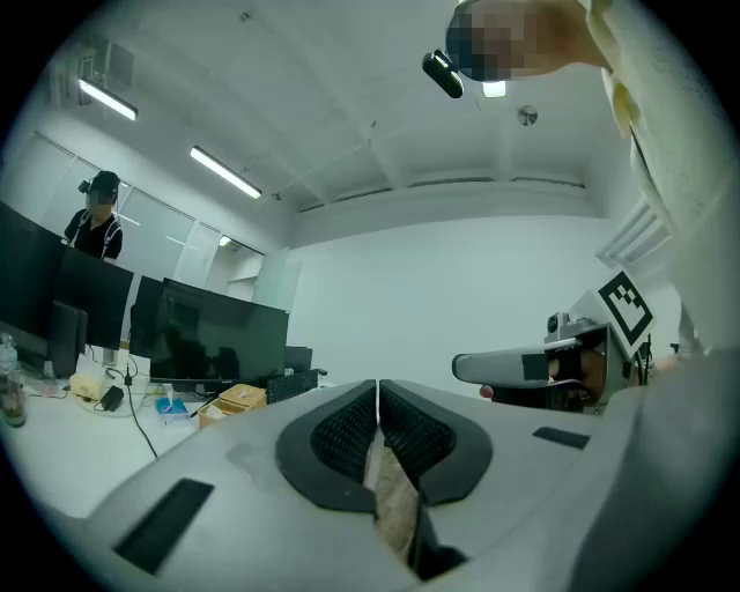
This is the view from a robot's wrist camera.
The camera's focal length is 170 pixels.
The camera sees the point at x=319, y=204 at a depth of three hundred forty-four centimetres.
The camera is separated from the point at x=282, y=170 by two hundred forty-nine centimetres.
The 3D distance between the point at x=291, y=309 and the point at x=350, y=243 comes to one hundred thirty-nine centimetres.
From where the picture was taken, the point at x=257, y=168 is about two hundred thirty-six centimetres away.
